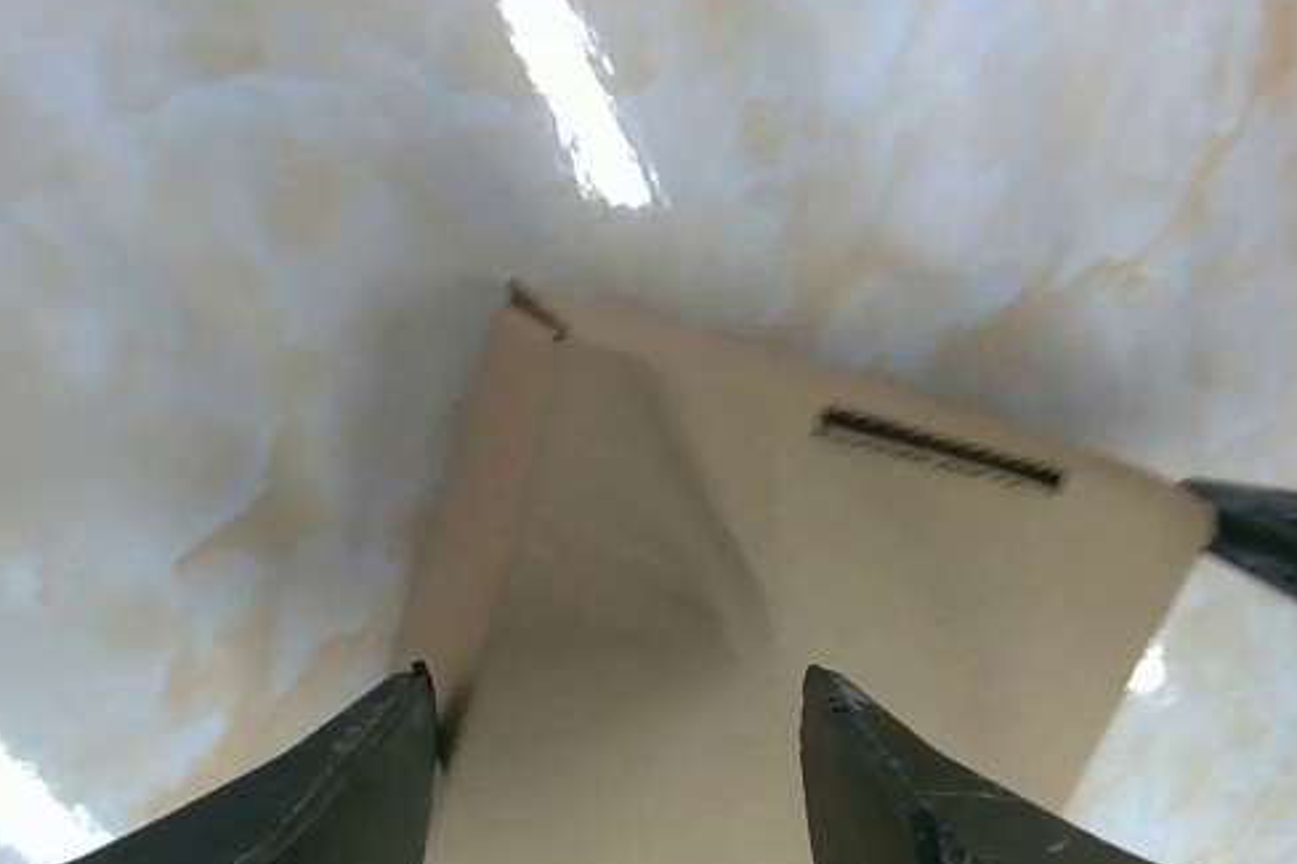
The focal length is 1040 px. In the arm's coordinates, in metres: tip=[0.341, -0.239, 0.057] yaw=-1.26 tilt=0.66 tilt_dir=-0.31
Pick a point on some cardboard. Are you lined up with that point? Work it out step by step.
Cardboard: pixel (687, 517)
Spot straight below the gripper: (603, 686)
Offset right in the picture ≈ 0.011 m
Offset up in the picture ≈ 0.025 m
Picture right, in the arm's axes = (cos(yaw), sin(yaw)) = (cos(-1.26), sin(-1.26)) = (0.306, -0.952)
Picture up, in the arm's axes = (-sin(yaw), cos(yaw)) = (0.952, 0.306)
Move = offset right · picture right + offset up · picture up = 0.011 · (0.306, -0.952) + 0.025 · (0.952, 0.306) = (0.027, -0.003) m
Target = tip + move = (0.341, -0.239) + (0.027, -0.003) = (0.368, -0.242) m
Distance to move = √(0.027² + (-0.003)²) = 0.027 m
Lined up (within 0.02 m)? 0.027 ≥ 0.02, so no
